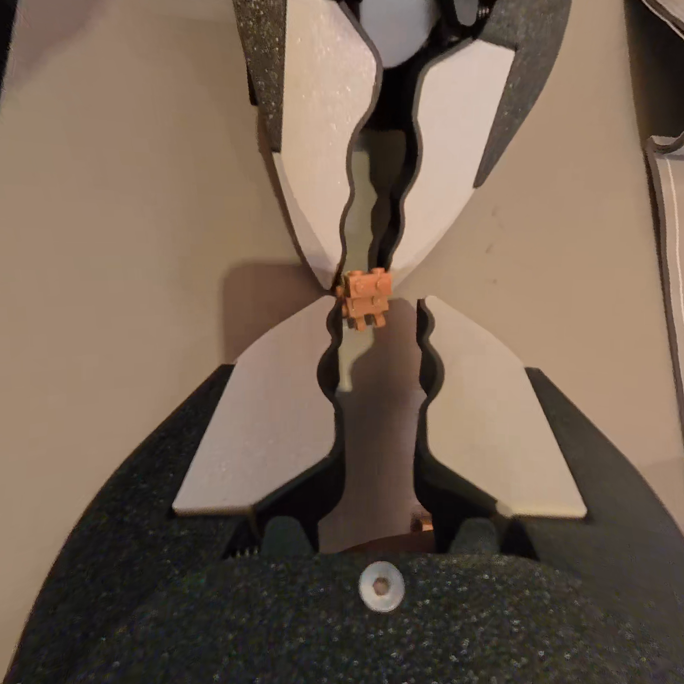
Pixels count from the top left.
Camera distance of the surface at [75, 669]? No need to be exact.
Answer:
5 cm
How far is the surface at [524, 387] from where the picture was taken? No need to be exact.
Answer:
8 cm
What's the z-distance of the surface at [613, 13] from the camera? No need to be exact.
Answer:
19 cm
From this vantage point, how far off is the surface at [154, 201]? No need to be exact.
Answer:
18 cm
Is the surface at [560, 276] less than 11 cm from the camera?
Answer:
No
distance camera the surface at [87, 224]
No need to be exact.
Answer:
17 cm
